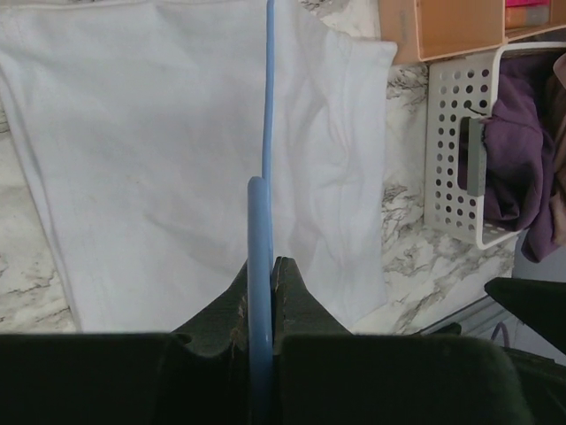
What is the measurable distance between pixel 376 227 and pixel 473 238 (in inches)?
4.17

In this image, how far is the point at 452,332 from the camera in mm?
563

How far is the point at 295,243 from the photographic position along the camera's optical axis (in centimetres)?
37.2

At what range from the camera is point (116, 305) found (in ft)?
0.95

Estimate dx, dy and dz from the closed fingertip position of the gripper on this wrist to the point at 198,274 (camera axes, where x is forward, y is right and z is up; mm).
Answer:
(172, -66, -31)

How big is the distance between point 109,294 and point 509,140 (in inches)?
14.93

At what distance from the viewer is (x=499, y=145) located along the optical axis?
366 millimetres

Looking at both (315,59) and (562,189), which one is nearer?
(315,59)

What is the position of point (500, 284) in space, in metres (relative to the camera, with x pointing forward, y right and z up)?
(0.239, 0.139, -0.046)

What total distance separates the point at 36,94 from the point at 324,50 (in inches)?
9.08

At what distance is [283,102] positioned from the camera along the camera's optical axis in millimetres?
334

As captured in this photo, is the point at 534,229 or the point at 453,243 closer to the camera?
the point at 534,229

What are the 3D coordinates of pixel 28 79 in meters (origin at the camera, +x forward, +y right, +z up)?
(0.233, -0.154, 0.080)

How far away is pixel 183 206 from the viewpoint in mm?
303

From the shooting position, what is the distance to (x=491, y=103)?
14.38 inches

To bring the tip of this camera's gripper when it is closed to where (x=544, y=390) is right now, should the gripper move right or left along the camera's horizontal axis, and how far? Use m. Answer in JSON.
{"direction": "right", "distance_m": 0.131}

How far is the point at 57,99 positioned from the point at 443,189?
38.6cm

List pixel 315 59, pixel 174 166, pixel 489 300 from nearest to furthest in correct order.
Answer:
pixel 174 166 < pixel 315 59 < pixel 489 300

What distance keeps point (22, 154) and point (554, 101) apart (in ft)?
1.66

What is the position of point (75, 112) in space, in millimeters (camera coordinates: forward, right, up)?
(250, -134, 65)

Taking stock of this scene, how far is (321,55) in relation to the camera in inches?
13.63

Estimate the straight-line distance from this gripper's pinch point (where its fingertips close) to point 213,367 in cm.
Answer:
10.5

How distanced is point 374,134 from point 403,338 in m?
0.39

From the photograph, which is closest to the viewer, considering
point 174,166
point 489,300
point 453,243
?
point 174,166

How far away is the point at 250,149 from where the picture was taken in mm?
325

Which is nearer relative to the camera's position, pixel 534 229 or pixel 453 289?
pixel 534 229

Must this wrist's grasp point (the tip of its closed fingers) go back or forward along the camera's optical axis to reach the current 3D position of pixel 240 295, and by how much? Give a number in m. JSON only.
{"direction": "back", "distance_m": 0.048}
